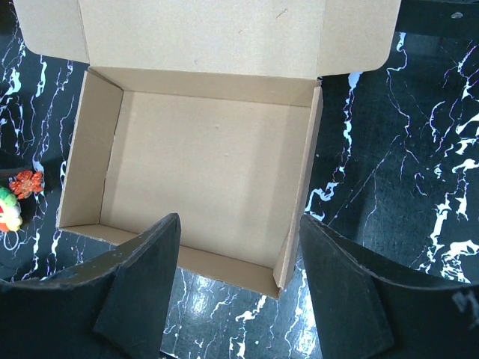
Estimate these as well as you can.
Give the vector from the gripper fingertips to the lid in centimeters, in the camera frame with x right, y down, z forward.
(5.1, -14.1, 9.7)
